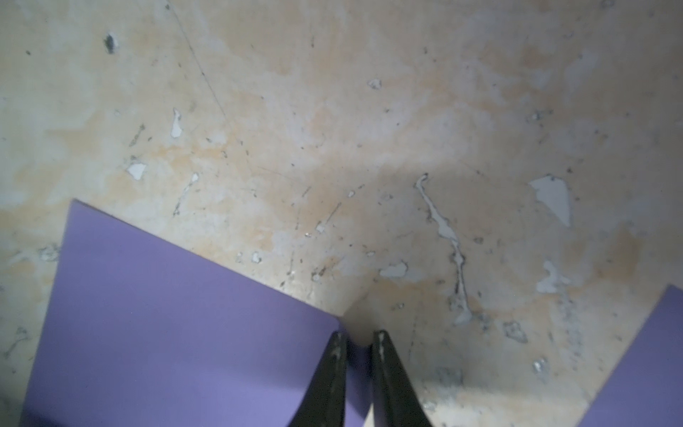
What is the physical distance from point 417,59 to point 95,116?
13.0 cm

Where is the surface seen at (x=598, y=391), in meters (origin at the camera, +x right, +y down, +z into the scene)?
(0.096, 0.067, 0.093)

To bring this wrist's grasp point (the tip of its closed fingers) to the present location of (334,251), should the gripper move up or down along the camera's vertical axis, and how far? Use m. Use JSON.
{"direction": "up", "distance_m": 0.035}

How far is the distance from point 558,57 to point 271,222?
11.9 cm

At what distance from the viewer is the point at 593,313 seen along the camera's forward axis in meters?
0.091

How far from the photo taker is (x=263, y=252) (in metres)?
0.098

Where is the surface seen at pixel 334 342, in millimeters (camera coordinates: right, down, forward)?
(-6, 44, 84)

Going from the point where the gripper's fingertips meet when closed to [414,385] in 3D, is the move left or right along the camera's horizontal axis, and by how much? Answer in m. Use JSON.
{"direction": "right", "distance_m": 0.025}

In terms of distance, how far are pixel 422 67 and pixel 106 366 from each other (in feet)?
0.578

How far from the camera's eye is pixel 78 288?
0.338 feet

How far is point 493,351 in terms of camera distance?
0.095m

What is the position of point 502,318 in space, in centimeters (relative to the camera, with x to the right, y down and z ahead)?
(5.9, 4.0, 9.3)

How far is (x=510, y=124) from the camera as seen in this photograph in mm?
87

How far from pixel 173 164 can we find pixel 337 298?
84 mm

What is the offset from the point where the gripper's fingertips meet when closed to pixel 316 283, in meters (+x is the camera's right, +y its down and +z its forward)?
(-0.015, -0.022, 0.002)

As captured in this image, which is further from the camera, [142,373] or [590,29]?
[142,373]

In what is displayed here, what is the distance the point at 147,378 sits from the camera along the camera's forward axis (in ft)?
0.343

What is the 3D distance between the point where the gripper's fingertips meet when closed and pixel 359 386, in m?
0.019

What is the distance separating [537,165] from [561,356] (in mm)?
70

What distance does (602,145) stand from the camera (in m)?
0.086

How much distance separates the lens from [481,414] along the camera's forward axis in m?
0.097

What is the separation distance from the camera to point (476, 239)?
91 millimetres
